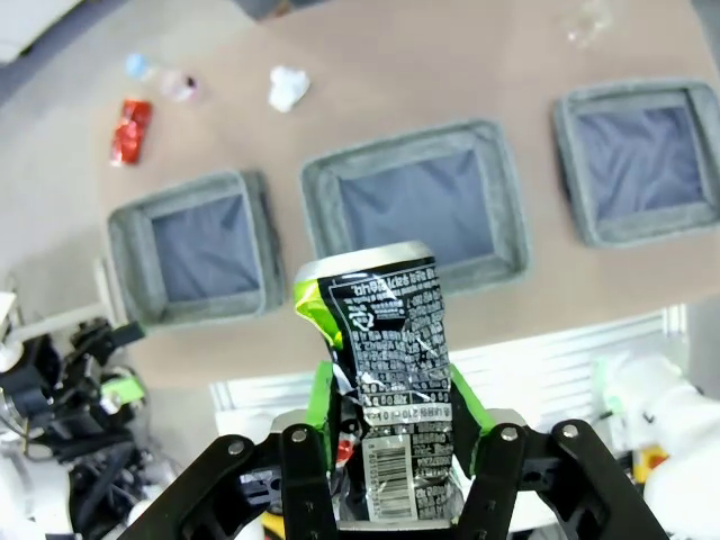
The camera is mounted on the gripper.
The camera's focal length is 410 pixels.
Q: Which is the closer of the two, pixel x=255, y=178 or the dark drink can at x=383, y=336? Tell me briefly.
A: Going with the dark drink can at x=383, y=336.
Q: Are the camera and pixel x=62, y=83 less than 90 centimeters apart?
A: no
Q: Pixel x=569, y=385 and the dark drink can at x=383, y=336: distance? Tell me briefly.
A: 74.1 centimeters
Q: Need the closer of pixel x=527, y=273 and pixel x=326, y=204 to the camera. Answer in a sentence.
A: Pixel x=527, y=273 sits closer.
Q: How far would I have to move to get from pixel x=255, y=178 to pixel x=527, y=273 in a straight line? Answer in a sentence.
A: It comes to 41.7 centimeters.
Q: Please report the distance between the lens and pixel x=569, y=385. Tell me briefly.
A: Looks like 71.6 centimeters.
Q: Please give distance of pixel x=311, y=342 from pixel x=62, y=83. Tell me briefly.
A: Close to 216.4 centimeters.
